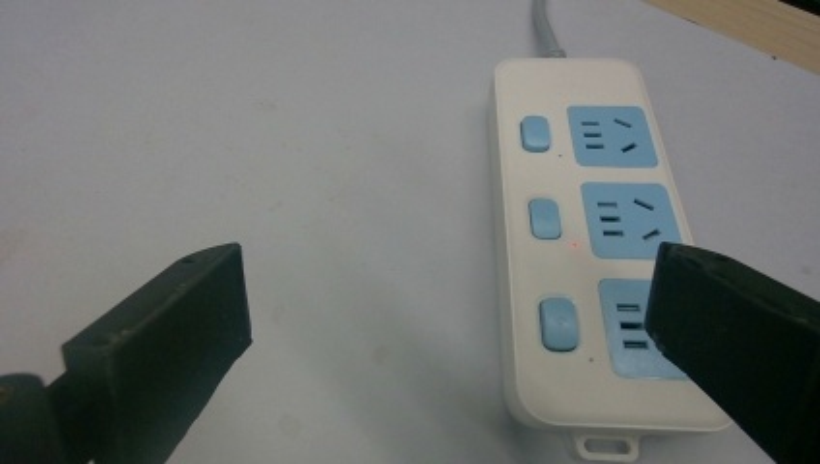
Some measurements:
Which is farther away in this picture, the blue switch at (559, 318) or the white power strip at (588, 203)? The white power strip
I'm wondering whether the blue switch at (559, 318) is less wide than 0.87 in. Yes
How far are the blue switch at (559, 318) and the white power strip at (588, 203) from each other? 50 mm
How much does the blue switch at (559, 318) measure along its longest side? 18 mm
